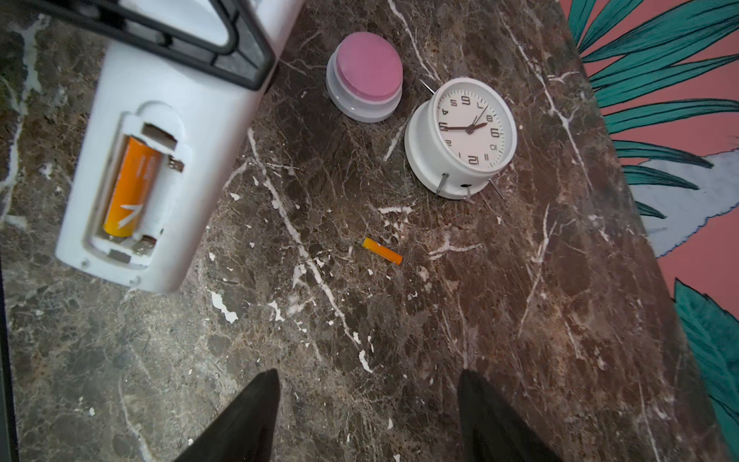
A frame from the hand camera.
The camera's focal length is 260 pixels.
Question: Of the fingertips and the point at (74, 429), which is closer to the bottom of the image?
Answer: The point at (74, 429) is nearer the bottom of the image than the fingertips.

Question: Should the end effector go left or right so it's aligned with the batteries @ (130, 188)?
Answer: To center on the batteries @ (130, 188), the arm must translate left.

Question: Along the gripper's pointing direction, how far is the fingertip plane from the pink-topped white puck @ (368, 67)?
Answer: For the fingertips to be even with the pink-topped white puck @ (368, 67), the arm must advance 9.8 inches.

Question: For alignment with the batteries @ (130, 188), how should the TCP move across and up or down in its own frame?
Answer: The sideways and vertical offset from the gripper's axis to the batteries @ (130, 188) is 3.7 inches to the left and 2.3 inches up.

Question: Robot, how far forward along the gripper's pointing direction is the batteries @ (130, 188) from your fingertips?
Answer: Moving straight along its axis, the tool tip reaches the level of the batteries @ (130, 188) after 1.7 inches.

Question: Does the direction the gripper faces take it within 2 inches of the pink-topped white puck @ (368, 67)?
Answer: no

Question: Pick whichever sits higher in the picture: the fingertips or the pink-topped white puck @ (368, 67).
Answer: The pink-topped white puck @ (368, 67) is higher in the picture.

